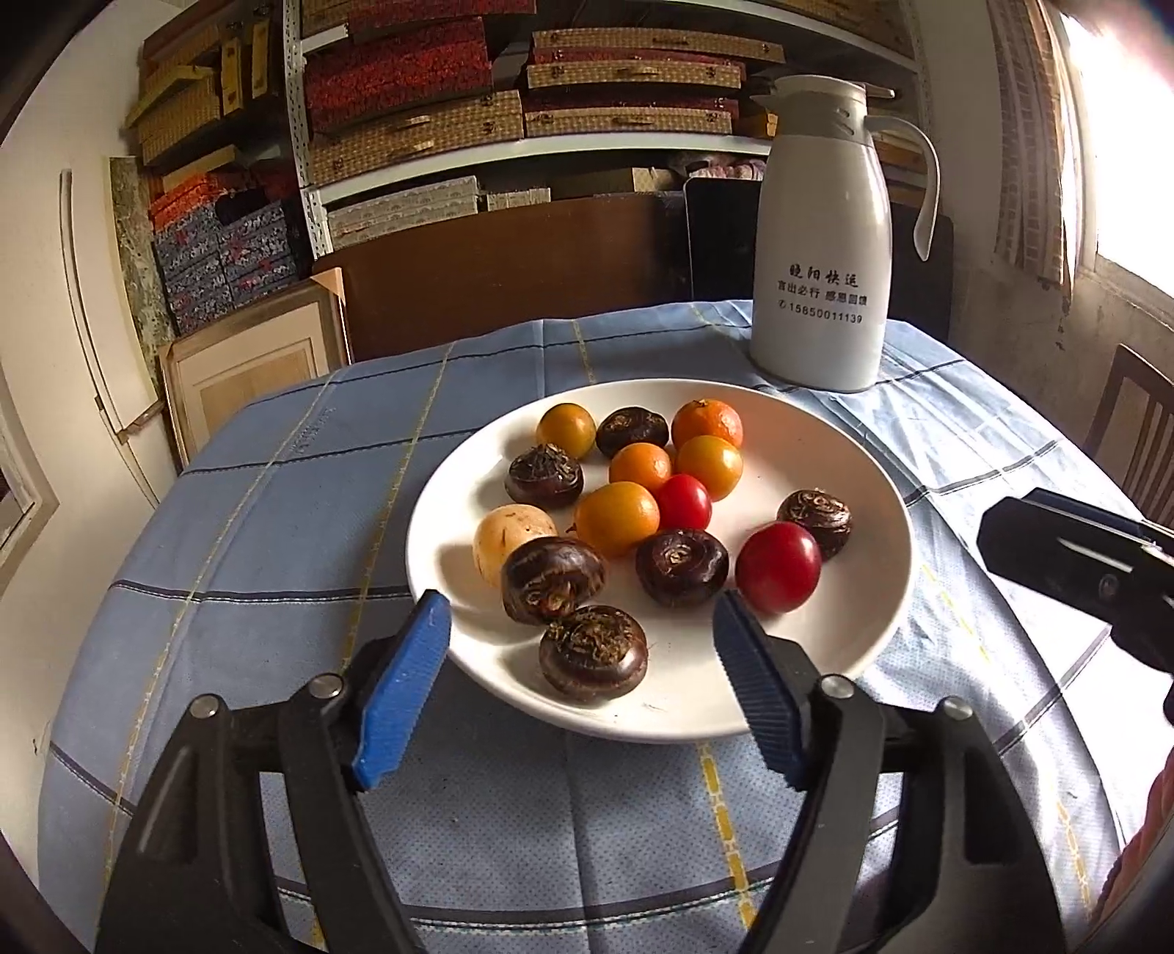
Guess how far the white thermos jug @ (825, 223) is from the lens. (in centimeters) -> About 28.9 cm
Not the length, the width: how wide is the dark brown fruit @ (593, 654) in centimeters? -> About 4.0 cm
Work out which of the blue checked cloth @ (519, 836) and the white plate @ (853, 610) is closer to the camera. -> The blue checked cloth
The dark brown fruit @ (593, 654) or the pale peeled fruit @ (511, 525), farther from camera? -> The pale peeled fruit
